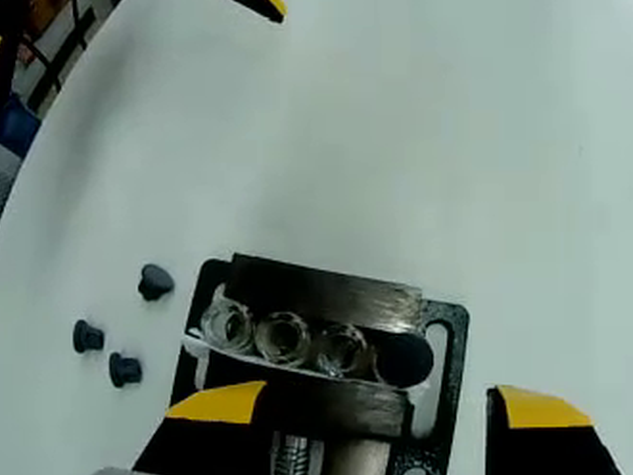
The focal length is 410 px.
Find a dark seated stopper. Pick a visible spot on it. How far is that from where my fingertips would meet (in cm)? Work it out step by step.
Where the fingertips would meet: at (381, 381), depth ≈ 12.5 cm
Dark seated stopper: at (405, 364), depth ≈ 12.7 cm
Ahead = object depth - fingertip depth = 12.7 - 12.5 = 0.2 cm
Right of the fingertips ≈ 0.8 cm
Down from the fingertips ≈ -0.6 cm
Total distance = sqrt(ahead^2 + right^2 + down^2) = sqrt(0.2^2 + 0.8^2 + (-0.6)^2) = 1.0 cm
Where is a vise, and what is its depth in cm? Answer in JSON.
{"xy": [313, 288], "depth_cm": 15.7}
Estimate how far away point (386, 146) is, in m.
0.236
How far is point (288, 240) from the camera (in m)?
0.210
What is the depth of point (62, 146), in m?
0.230
